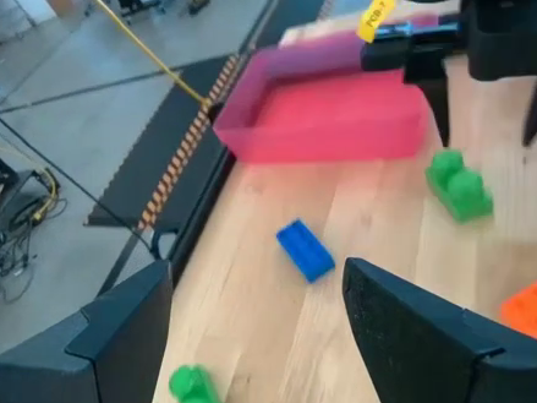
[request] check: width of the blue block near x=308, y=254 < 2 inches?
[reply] Yes
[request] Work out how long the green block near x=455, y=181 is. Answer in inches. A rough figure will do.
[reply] 3
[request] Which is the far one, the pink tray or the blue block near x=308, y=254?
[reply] pink tray
